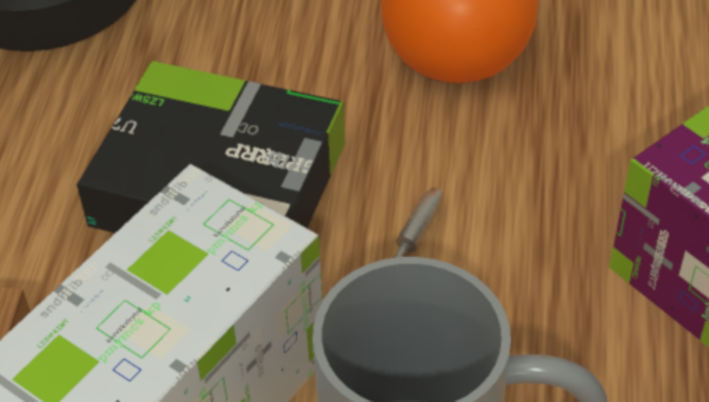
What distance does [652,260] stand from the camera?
55.3 cm

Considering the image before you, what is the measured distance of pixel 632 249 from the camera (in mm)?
560

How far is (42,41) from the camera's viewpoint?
67.3 cm

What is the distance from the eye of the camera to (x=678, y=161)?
0.527 meters

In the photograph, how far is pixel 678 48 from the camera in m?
0.673

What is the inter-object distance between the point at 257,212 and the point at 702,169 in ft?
0.572

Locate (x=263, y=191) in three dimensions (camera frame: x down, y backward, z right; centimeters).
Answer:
(-0.4, -57.4, -4.0)

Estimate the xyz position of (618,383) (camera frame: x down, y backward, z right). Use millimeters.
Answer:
(74, -543, 107)

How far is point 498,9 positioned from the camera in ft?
2.007

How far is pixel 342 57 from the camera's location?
67.4cm

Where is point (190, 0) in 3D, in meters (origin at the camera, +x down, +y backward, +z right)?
(-0.107, -0.706, -0.088)

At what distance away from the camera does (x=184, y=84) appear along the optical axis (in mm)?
620

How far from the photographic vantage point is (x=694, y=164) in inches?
20.72
